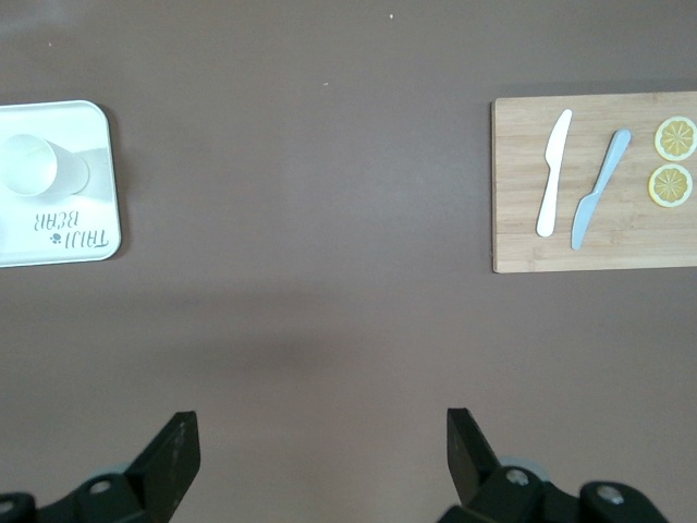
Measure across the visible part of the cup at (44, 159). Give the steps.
Real size ≈ 6.8 cm
Endpoints: (44, 140), (44, 193)
Apparent size = 193 - 140 = 53 px
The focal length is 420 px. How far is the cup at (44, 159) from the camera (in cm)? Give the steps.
Depth = focal length · real size / apparent size = 420 · 6.8 / 53 = 53.9 cm
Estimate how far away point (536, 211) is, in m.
0.585
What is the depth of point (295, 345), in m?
0.610
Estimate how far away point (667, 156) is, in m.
0.580
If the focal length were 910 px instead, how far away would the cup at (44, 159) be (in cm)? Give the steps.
Depth = focal length · real size / apparent size = 910 · 6.8 / 53 = 116.8 cm
